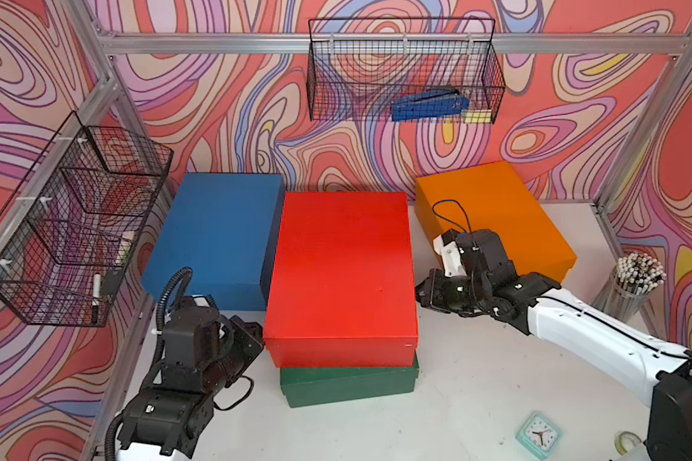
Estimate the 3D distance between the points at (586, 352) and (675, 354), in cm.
9.2
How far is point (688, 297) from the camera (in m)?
0.942
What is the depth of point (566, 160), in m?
1.177
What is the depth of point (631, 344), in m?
0.503
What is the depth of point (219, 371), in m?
0.599
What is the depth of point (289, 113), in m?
1.044
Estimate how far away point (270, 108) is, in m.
1.053
